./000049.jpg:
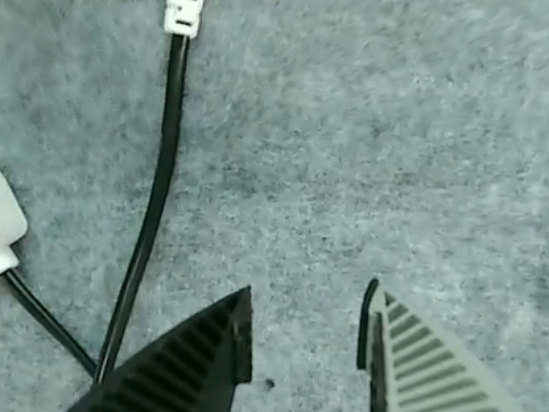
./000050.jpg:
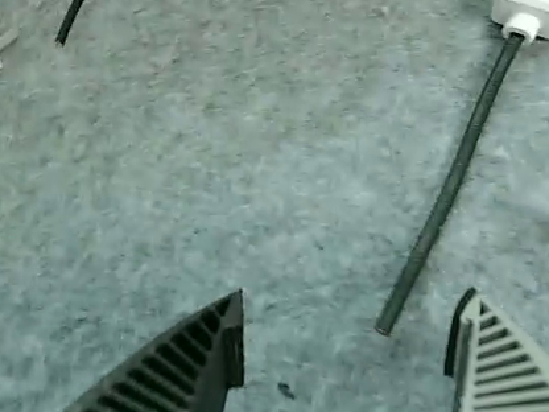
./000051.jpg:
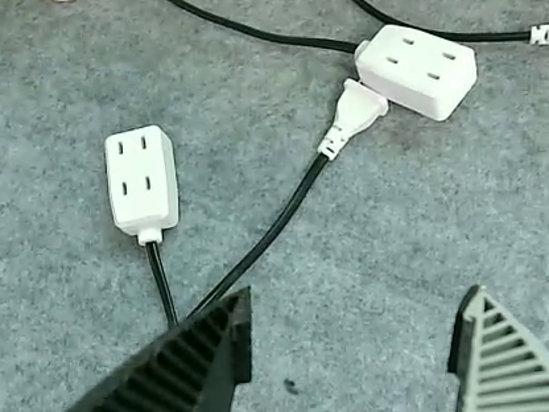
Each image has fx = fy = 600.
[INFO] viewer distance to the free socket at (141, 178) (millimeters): 264
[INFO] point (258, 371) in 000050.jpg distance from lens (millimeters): 194
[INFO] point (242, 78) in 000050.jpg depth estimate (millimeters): 238
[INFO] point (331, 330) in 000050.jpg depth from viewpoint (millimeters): 198
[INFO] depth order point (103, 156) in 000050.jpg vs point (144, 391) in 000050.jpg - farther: point (103, 156) in 000050.jpg
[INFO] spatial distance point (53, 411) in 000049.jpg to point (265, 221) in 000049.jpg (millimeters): 87
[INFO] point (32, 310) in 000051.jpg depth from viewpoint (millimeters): 270
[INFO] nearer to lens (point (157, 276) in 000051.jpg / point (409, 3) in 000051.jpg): point (157, 276) in 000051.jpg
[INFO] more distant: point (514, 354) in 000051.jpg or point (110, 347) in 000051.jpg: point (110, 347) in 000051.jpg
